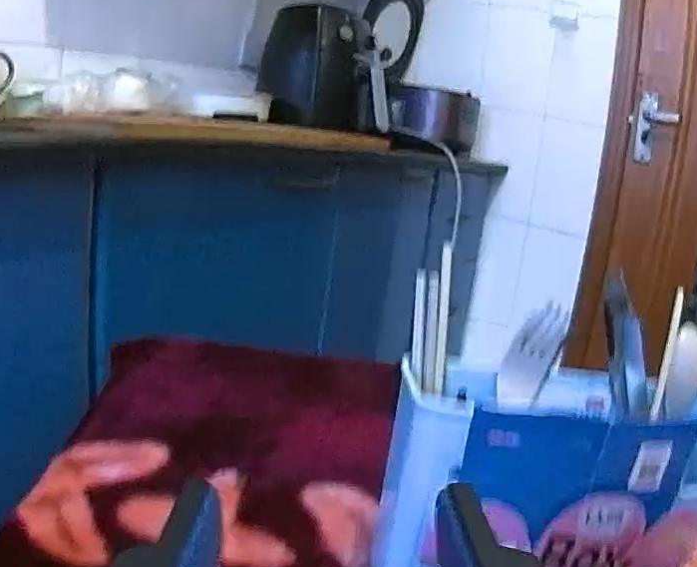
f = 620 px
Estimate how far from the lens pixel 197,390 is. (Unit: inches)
19.1 in
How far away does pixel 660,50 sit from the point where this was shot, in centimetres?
133.7 cm
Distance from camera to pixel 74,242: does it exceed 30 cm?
Yes
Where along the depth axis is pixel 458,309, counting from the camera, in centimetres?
164.2 cm
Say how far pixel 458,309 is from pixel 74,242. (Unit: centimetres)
120.4 cm
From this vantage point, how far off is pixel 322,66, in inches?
47.5 in
